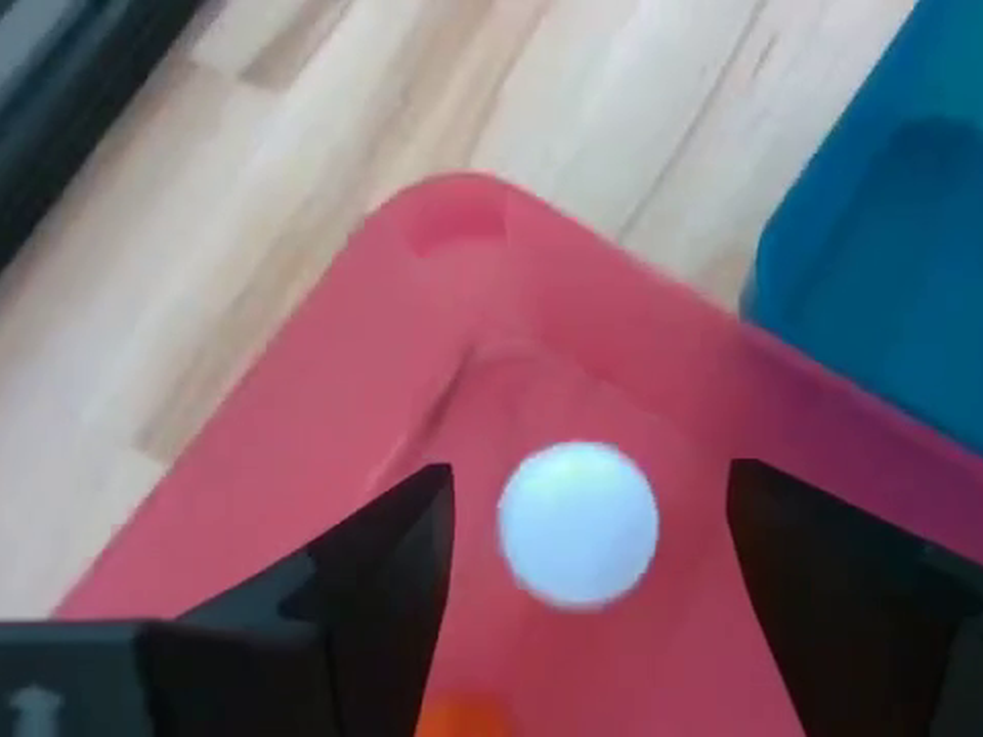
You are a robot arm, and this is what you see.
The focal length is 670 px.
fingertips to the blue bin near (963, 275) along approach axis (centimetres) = 8.0
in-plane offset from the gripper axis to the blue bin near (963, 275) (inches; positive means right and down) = (+4.2, -0.8)
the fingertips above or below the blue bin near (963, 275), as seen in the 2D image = below
